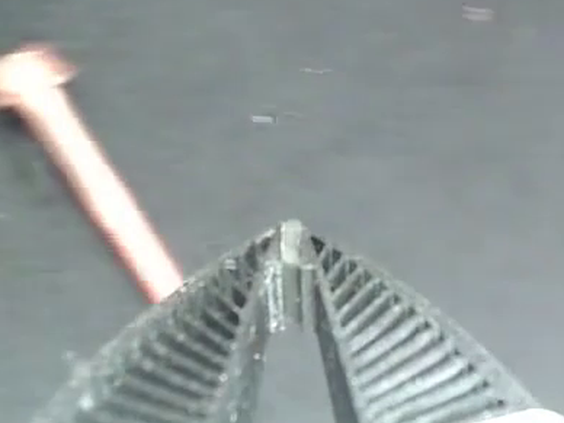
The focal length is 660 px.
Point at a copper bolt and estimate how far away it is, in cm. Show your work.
Location: (83, 180)
Opposite edges: (6, 56), (178, 266)
Size in the image = √((178 - 6)² + (266 - 56)²) = 271 px
Physical size ≈ 7.3 cm
Distance from the camera = focal length · physical size / size in the image = 660 · 7.3 / 271 = 17.8 cm
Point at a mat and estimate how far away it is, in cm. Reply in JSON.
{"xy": [529, 180], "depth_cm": 24.8}
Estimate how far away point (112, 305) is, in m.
0.19
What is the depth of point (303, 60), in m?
0.21
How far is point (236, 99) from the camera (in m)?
0.20
